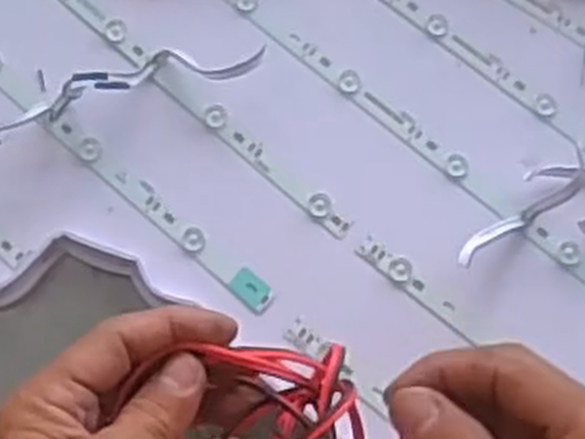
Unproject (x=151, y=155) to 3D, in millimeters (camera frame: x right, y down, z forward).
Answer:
(-80, -36, 547)

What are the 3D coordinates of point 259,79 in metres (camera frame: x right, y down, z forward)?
(-0.020, -0.081, 0.561)

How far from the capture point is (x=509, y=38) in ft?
1.926

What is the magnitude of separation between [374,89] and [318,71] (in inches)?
1.35

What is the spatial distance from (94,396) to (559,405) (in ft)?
0.551

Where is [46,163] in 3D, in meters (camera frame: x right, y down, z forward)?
(-0.138, -0.032, 0.540)

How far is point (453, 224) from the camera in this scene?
0.557 m

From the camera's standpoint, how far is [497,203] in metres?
0.562

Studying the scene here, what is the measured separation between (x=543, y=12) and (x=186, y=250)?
0.842ft

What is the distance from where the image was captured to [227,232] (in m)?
0.542

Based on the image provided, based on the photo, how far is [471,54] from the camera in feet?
1.913

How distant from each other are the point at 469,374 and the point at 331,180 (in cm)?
23.1

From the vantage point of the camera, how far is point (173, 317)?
1.259 feet

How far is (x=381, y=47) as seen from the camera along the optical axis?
577 millimetres

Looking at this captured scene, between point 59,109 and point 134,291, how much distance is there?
11.1cm

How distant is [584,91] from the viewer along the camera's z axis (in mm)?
582

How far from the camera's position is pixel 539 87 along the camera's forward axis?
0.580 metres
